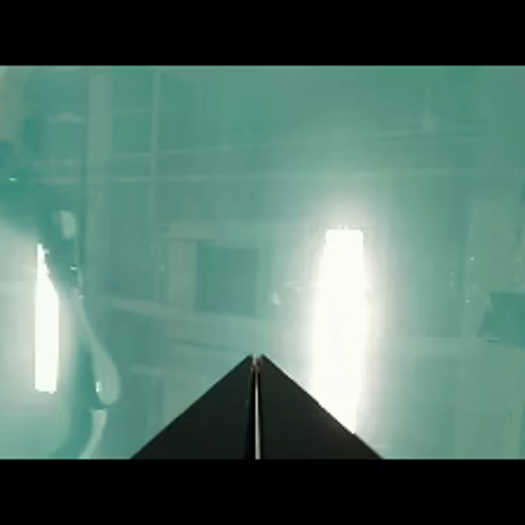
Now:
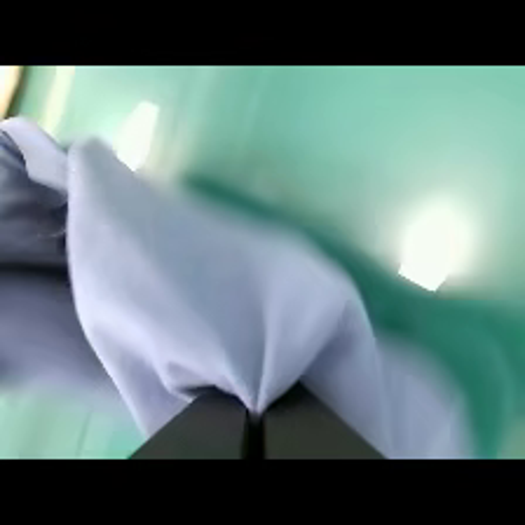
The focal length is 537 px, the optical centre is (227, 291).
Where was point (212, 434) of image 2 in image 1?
on the gripper
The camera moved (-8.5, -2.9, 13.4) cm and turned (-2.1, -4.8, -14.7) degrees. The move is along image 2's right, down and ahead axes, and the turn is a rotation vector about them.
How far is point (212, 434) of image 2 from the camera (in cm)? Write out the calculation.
Match in image 1: it moves with the camera, so can't triangulate
Estimated depth: about 11.3 cm
